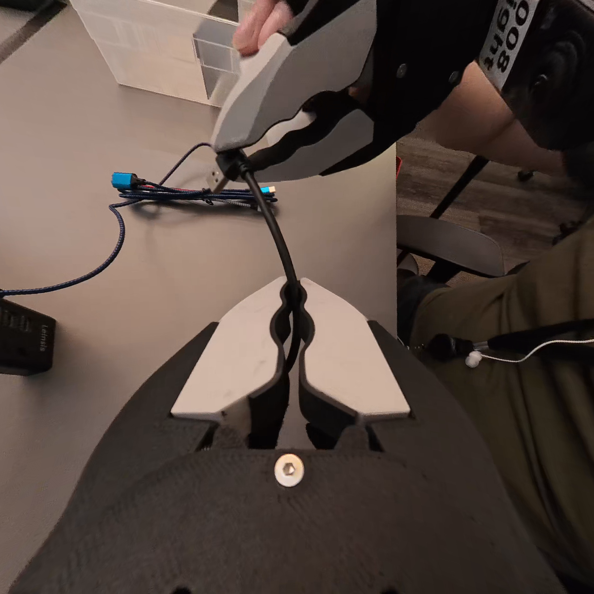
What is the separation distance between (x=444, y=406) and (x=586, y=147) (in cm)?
33.6

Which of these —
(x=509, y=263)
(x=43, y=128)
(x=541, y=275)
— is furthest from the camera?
(x=509, y=263)

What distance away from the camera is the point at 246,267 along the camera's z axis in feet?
0.91

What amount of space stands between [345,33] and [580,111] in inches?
3.77

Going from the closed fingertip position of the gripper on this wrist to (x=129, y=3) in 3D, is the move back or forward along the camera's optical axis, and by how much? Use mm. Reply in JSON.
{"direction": "forward", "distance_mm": 130}

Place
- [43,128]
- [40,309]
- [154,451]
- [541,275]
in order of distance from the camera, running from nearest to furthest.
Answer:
[154,451] < [40,309] < [541,275] < [43,128]

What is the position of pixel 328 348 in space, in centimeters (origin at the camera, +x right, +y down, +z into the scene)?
(1.0, 1.7, 8.3)

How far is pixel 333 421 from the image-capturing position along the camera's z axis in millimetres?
69

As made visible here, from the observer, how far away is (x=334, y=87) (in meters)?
0.12

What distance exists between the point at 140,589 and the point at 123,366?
0.757 feet

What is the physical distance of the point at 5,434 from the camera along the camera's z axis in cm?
19.6

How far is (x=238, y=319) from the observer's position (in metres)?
0.10

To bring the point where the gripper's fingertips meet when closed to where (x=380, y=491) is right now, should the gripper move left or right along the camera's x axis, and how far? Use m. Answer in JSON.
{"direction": "right", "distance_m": 0.016}

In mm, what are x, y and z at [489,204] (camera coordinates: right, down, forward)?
(1083, -523, 1402)

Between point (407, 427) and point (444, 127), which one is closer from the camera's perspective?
point (407, 427)

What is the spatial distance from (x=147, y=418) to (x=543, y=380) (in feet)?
1.07

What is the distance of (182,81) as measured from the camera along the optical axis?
0.34 m

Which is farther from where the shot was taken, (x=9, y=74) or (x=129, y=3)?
(x=9, y=74)

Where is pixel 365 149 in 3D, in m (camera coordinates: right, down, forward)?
(0.044, -0.095, 0.161)

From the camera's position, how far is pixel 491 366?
269mm

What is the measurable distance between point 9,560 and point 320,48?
0.36 m

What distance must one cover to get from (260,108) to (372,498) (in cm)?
14.6

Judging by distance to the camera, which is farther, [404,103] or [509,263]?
[509,263]

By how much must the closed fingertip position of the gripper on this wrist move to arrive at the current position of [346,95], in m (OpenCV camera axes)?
(0.028, -0.103, -0.005)

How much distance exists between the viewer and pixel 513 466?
0.781 feet

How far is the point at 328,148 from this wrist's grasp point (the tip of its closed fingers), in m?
0.08

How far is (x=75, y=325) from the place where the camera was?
0.762 feet
